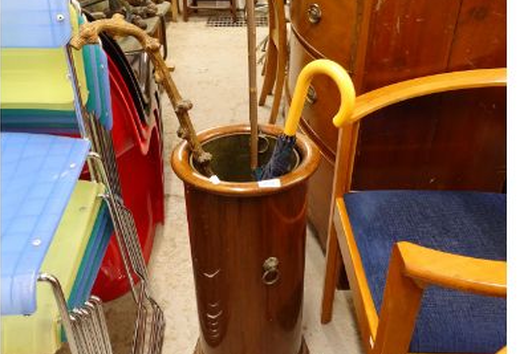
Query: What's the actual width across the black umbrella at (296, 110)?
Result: about 0.11 m
